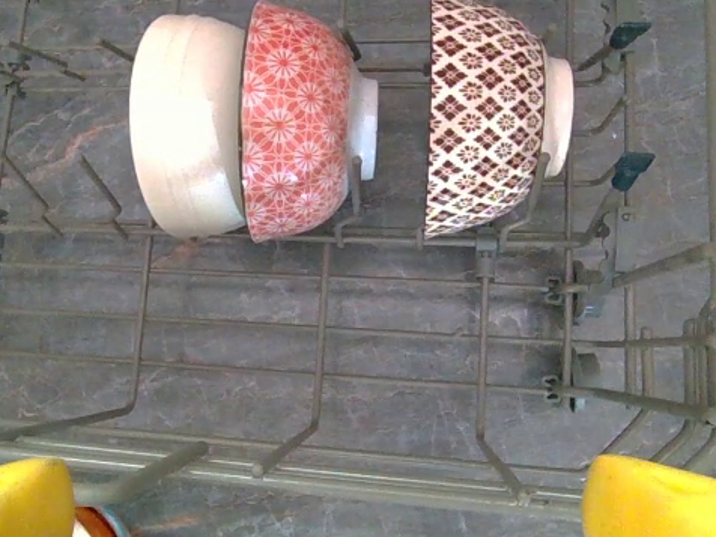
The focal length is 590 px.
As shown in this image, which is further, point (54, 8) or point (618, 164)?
point (54, 8)

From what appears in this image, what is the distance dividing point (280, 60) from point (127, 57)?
0.197 metres

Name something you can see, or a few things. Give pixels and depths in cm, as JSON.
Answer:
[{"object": "brown patterned bowl", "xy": [485, 112], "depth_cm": 23.0}, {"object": "red patterned bowl", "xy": [297, 119], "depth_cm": 24.0}, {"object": "white bowl", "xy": [182, 127], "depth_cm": 24.9}]

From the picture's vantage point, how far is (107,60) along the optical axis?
406 millimetres

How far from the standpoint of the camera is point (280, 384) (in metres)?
0.360

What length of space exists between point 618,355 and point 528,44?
0.193 metres

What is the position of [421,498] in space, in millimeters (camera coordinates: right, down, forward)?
(21, 76, 196)

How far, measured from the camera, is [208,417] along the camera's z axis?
36.1 cm

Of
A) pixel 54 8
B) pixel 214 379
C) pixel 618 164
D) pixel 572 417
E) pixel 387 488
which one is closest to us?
pixel 387 488

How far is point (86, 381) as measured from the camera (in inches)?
14.63

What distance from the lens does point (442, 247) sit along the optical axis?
363 millimetres

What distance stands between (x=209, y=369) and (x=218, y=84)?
18.5 centimetres

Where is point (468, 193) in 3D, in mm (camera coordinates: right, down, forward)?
(45, -31, 246)

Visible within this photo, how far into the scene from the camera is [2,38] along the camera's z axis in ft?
1.373

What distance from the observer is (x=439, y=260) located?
1.189ft

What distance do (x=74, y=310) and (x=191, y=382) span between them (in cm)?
9.6

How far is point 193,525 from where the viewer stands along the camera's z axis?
13.84 inches

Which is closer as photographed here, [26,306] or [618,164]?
[618,164]
